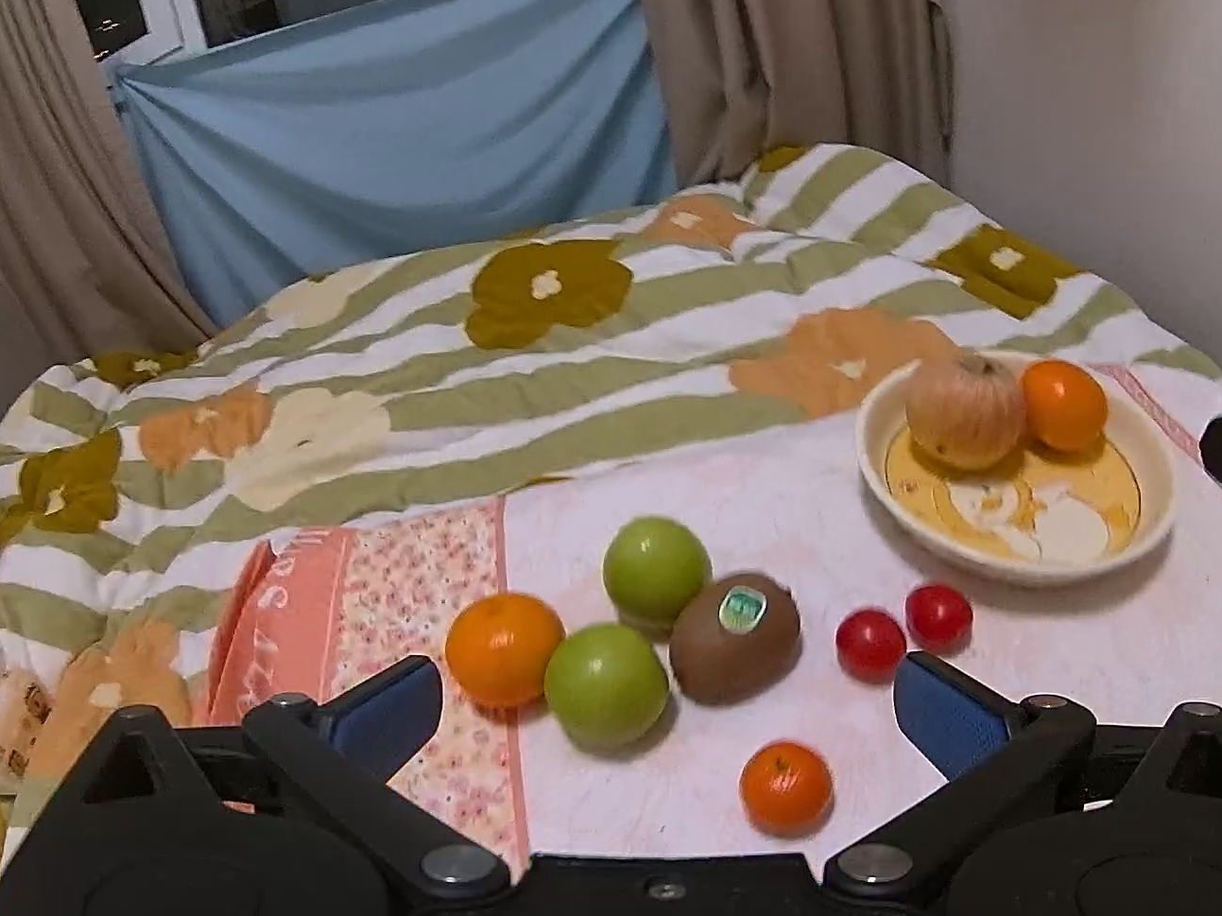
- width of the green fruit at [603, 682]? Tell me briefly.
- 0.050 m
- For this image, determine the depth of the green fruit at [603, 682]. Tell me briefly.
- 0.283 m or so.
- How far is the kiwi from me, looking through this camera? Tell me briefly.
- Approximately 0.300 m.
